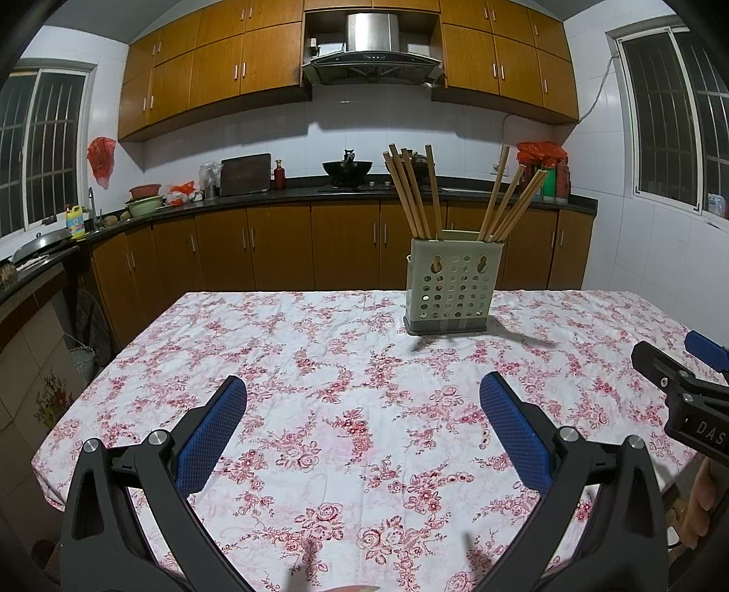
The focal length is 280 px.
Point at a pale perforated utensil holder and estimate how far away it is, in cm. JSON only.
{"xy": [451, 274], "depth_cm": 37.2}
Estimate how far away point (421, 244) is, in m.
0.349
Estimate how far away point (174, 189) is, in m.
1.793
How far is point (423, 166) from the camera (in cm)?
155.1
